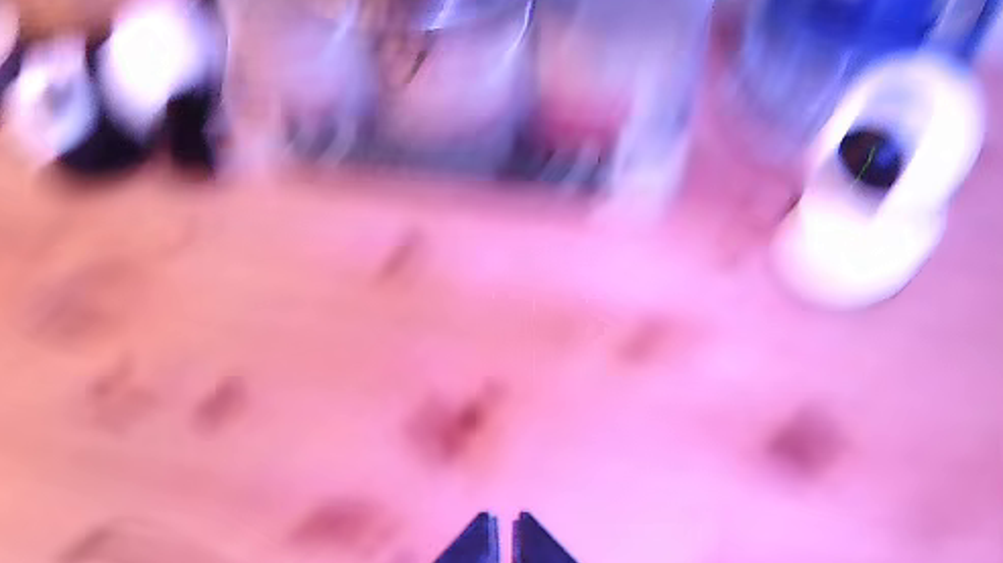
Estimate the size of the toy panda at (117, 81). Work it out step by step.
True size ~ 13.8 cm
Opposite edges: (17, 81), (220, 81)
Apparent size = 220 - 17 = 203 px
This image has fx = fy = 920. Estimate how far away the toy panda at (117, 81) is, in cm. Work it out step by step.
Depth = focal length * true size / apparent size = 920 * 13.8 / 203 = 62.5 cm
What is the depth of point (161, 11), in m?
0.64
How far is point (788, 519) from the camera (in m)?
0.48
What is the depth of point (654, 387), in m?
0.53
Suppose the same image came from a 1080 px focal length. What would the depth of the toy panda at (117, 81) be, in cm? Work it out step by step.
Depth = focal length * true size / apparent size = 1080 * 13.8 / 203 = 73.4 cm
